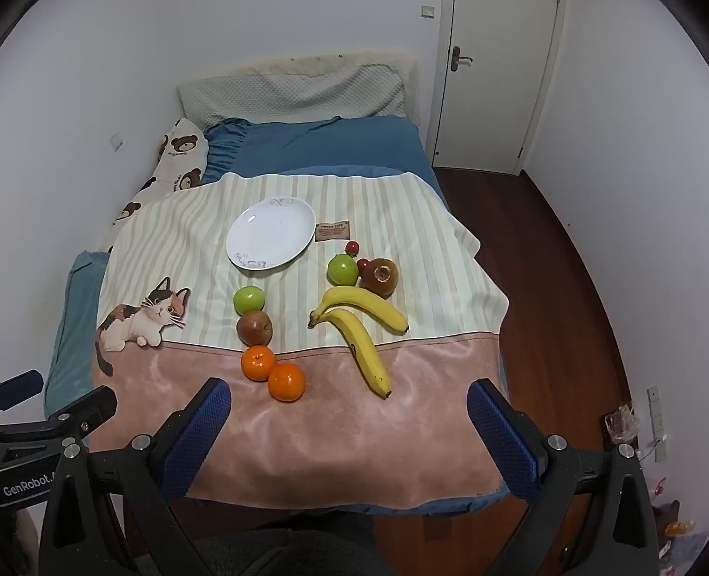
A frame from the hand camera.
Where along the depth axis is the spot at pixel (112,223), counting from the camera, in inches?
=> 38.5 in
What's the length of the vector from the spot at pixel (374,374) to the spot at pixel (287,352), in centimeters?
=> 14.8 cm
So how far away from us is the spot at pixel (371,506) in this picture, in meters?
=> 0.350 m
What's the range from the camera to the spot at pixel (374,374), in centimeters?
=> 41.1 cm
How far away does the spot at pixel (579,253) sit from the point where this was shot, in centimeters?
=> 150.7 cm
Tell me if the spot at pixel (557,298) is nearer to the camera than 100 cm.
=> No
